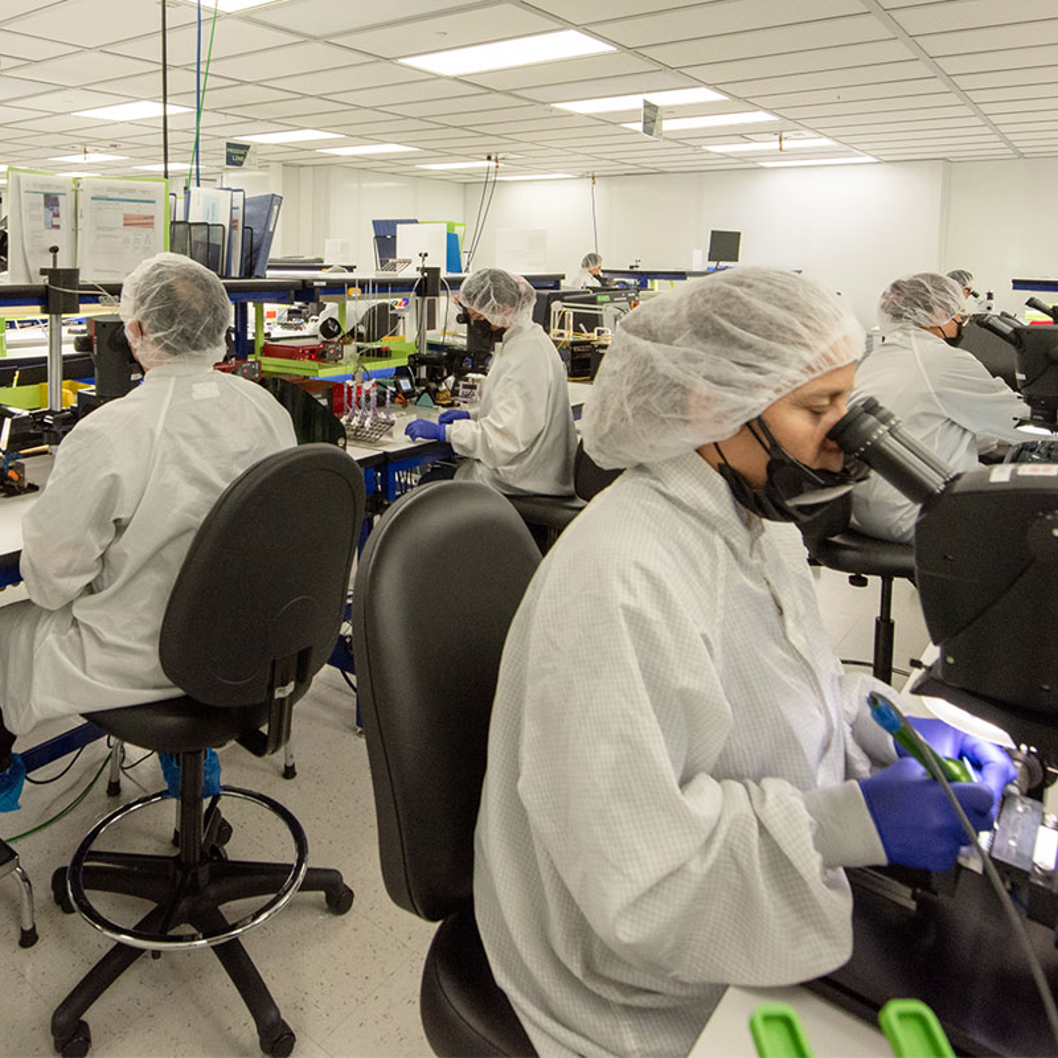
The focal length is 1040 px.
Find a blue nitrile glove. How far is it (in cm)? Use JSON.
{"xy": [922, 816], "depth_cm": 101.3}
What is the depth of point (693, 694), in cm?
105.5
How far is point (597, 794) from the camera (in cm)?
100.4
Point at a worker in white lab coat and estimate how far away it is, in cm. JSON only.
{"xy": [111, 534], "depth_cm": 178.2}
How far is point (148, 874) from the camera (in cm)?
197.3
